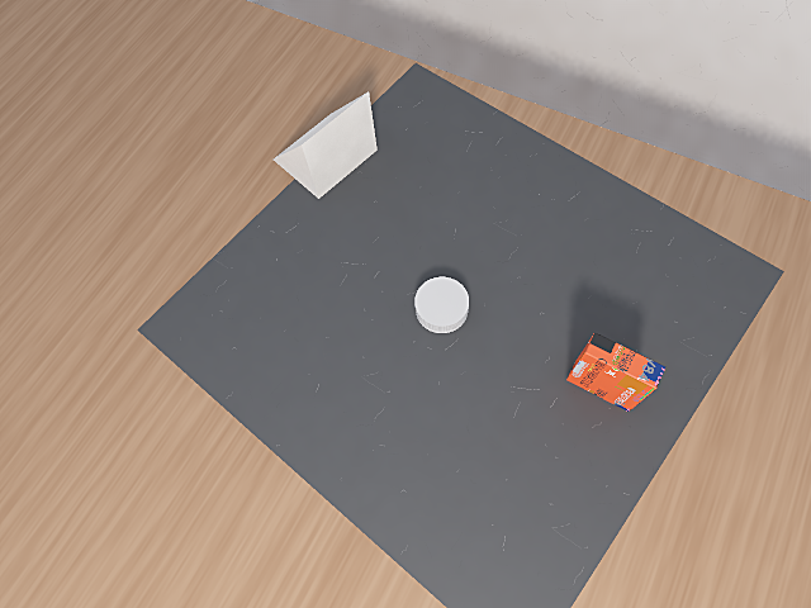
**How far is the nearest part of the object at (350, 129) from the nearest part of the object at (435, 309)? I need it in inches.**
5.0

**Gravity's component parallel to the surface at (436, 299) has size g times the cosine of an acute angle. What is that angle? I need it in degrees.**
90

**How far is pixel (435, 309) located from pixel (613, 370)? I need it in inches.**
5.3

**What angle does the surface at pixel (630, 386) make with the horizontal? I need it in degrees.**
90

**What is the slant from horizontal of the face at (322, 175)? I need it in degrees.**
90

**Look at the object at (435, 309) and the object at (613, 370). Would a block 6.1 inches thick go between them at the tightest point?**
No.

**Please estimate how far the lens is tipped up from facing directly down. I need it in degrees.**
24

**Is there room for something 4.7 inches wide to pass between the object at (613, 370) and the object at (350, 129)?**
Yes.

